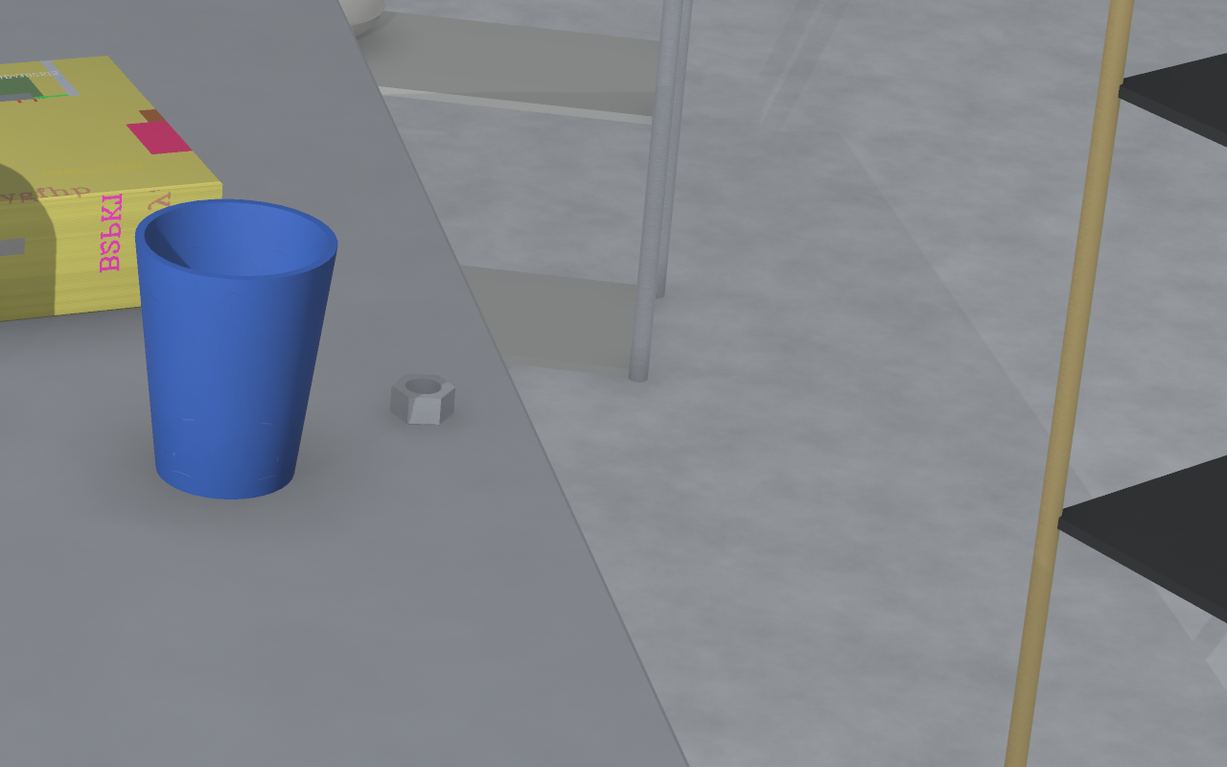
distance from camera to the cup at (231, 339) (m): 1.40
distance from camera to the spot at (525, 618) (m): 1.38
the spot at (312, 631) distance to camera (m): 1.36
